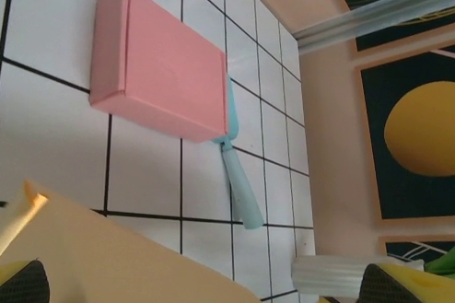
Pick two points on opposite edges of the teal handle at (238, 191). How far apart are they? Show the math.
Real span ≈ 10.9 cm
Opposite edges: (222, 147), (252, 229)
Span in the image = √((252 - 222)² + (229 - 147)²) = 87 px
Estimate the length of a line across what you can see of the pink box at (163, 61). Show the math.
Real span ≈ 10.9 cm
Opposite edges: (141, 124), (179, 21)
Span in the image = √((179 - 141)² + (124 - 21)²) = 110 px
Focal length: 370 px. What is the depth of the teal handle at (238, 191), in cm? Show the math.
Distance = focal length × real span / span in the image = 370 × 10.9 / 87 = 46.4 cm
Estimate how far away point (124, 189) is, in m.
0.325
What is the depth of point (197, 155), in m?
0.422
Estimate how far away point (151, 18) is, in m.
0.327
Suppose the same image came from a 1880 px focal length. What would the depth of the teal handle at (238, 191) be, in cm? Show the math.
Distance = focal length × real span / span in the image = 1880 × 10.9 / 87 = 235.5 cm
